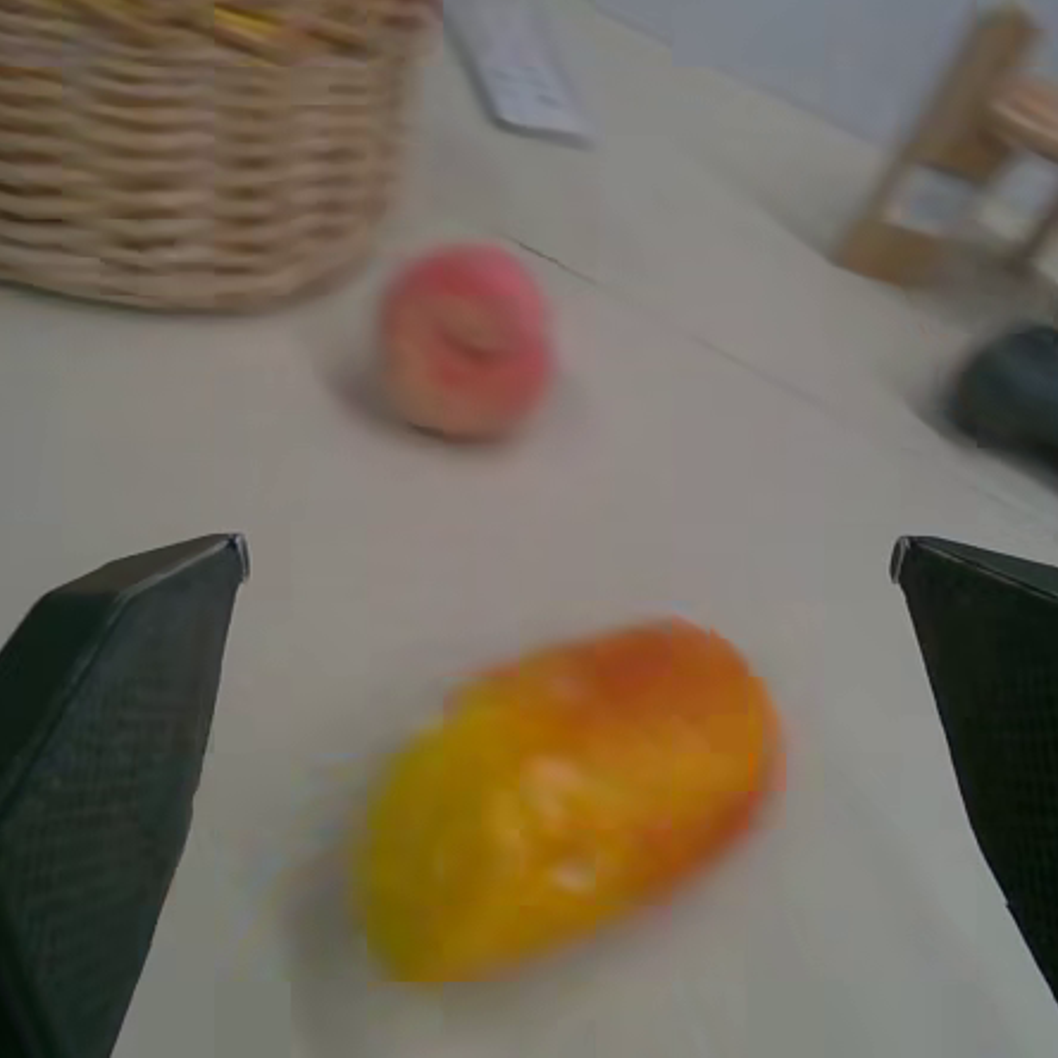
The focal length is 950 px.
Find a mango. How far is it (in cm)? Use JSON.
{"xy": [568, 801], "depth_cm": 17.9}
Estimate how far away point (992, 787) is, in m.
0.08
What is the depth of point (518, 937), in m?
0.17
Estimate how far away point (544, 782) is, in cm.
17.8
